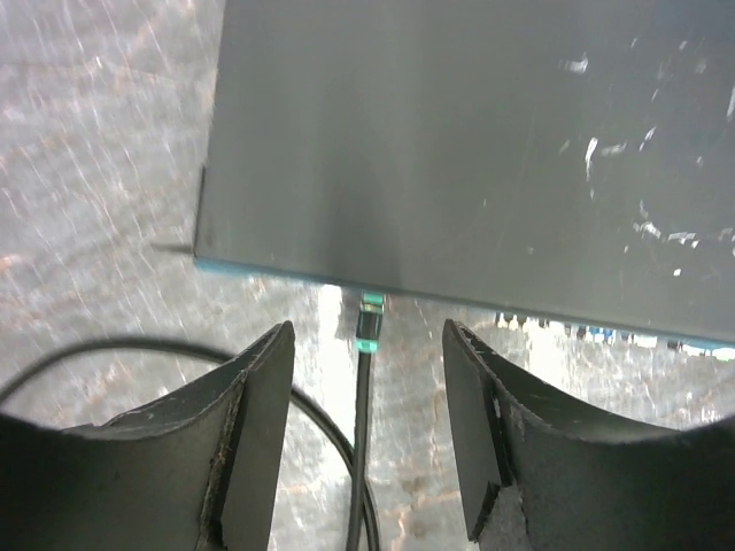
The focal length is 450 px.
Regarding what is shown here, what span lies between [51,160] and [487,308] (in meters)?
0.246

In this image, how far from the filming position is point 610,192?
191 millimetres

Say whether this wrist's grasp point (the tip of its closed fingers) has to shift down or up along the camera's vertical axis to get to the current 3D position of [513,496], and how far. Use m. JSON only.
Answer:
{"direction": "down", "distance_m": 0.018}

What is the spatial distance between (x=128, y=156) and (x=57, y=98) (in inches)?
1.96

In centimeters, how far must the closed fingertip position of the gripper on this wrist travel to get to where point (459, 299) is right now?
6.3

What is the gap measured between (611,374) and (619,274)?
7.4 centimetres

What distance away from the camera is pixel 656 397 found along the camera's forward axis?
24.0 cm

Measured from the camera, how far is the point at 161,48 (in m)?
0.237

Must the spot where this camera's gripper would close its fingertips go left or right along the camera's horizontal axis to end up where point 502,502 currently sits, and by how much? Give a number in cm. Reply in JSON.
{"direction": "right", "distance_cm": 2.5}

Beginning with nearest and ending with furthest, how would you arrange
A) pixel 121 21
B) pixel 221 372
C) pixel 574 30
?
pixel 221 372 → pixel 574 30 → pixel 121 21

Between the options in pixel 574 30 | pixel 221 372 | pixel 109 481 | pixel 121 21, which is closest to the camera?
pixel 109 481

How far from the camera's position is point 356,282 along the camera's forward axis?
19.9 cm

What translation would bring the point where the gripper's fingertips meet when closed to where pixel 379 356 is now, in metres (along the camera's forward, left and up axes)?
(0.096, -0.005, -0.025)

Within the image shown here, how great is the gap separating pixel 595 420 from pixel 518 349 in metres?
0.177

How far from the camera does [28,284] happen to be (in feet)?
0.827

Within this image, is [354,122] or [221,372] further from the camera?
[354,122]

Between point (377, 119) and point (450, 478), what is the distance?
19.3 cm

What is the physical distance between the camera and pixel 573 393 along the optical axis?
242 mm

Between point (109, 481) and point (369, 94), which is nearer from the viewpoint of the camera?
point (109, 481)

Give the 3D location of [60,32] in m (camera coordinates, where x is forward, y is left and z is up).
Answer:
(0.239, 0.169, 0.132)

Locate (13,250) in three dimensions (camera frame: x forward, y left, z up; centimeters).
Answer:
(25.1, 20.4, 1.5)

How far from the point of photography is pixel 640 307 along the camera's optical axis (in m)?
0.195

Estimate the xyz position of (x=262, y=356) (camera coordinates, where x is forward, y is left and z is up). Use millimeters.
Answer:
(110, 27, -19)

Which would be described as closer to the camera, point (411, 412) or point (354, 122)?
point (354, 122)

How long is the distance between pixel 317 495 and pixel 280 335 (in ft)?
0.547

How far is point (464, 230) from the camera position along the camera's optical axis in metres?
0.195

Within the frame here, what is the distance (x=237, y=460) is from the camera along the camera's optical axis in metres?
0.084
